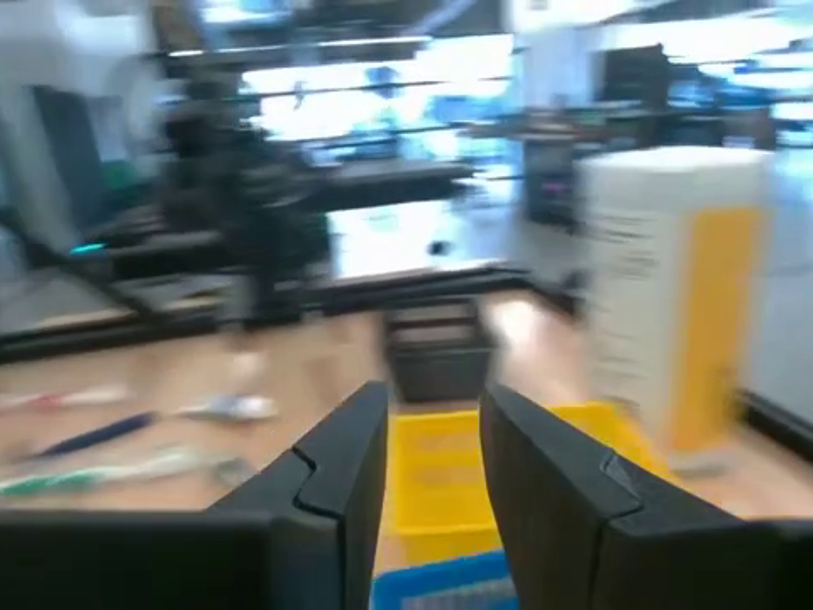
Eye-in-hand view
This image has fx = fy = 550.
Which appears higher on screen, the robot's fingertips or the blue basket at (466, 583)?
The robot's fingertips are higher in the photo.

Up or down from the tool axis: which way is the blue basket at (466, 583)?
Shift down.

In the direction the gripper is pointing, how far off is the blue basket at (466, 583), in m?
It's 0.093 meters.

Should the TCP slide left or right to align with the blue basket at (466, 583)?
right

